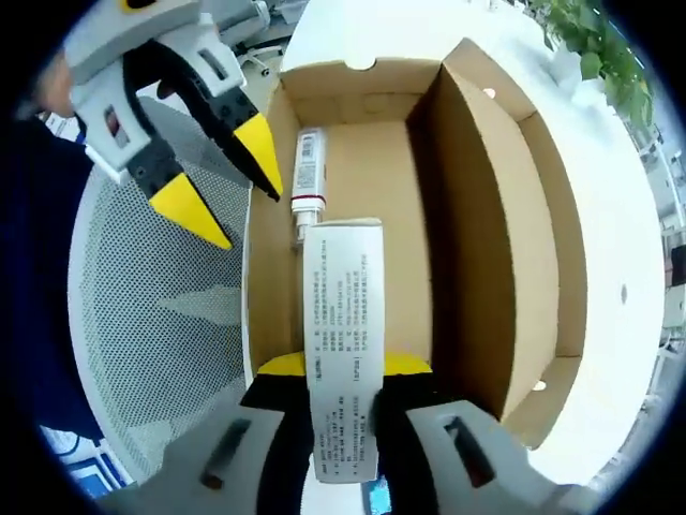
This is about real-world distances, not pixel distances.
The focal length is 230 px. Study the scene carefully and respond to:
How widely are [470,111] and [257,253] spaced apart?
0.183m

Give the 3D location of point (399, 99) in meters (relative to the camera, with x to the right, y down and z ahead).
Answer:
(0.057, -0.160, 0.189)

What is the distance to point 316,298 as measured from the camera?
0.249ft

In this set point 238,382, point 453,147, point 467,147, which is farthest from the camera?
point 238,382

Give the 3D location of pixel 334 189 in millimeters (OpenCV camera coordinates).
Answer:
(-9, -64, 217)

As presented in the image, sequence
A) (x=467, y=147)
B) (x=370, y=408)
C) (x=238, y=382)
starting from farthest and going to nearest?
(x=238, y=382) > (x=467, y=147) > (x=370, y=408)

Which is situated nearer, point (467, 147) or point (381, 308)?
point (381, 308)

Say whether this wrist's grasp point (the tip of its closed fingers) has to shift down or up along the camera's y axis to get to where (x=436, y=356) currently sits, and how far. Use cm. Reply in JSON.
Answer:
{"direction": "down", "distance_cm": 3.8}

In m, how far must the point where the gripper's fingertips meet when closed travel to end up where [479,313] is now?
0.088

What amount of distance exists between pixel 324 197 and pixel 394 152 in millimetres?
94

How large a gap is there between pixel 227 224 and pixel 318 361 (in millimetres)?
212

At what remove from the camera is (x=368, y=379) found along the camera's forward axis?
72 millimetres

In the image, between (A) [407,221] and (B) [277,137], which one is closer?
(B) [277,137]

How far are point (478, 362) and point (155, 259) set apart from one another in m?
0.301

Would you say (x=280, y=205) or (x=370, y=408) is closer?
(x=370, y=408)

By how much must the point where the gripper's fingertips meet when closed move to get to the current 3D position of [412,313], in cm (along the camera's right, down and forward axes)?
(4.9, -0.2, 6.1)

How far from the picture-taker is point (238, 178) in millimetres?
240

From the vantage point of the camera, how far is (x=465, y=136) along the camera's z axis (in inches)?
5.37

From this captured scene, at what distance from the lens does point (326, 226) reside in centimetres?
8.0

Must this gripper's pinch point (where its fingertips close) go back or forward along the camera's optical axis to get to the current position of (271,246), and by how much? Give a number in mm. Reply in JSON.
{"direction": "forward", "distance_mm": 28}

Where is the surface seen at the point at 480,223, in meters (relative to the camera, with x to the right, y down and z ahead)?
(0.096, -0.021, 0.136)

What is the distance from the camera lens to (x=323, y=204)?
0.192 meters

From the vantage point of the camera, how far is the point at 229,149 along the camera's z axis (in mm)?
104

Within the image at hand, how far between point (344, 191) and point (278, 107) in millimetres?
104

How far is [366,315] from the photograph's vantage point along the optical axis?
0.246 feet

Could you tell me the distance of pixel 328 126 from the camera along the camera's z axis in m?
0.232

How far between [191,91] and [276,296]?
14.6cm
